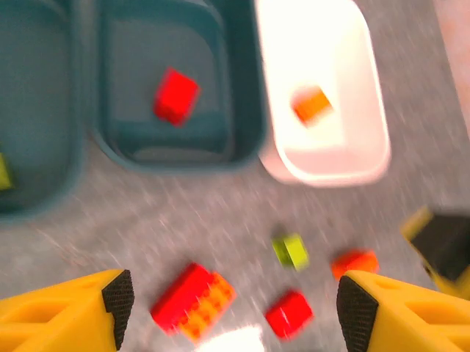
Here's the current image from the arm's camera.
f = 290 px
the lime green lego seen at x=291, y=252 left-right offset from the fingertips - right by 6.1 cm
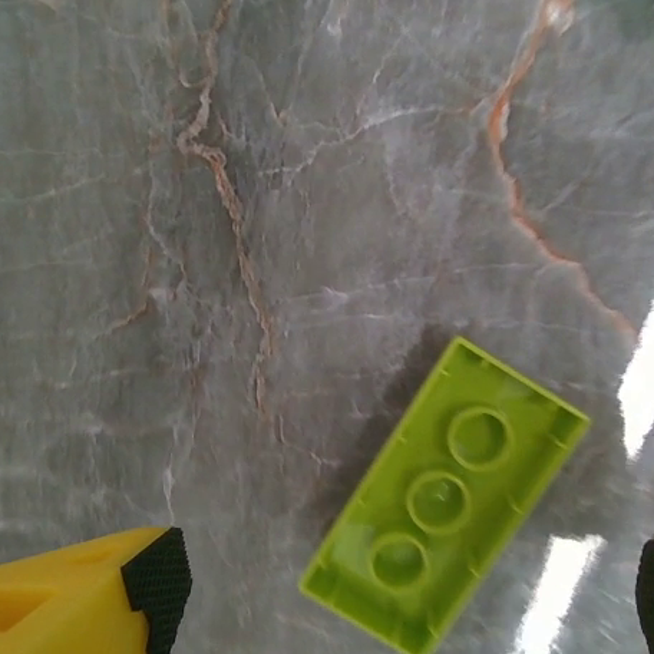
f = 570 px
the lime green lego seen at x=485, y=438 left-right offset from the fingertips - right by 1.5 cm
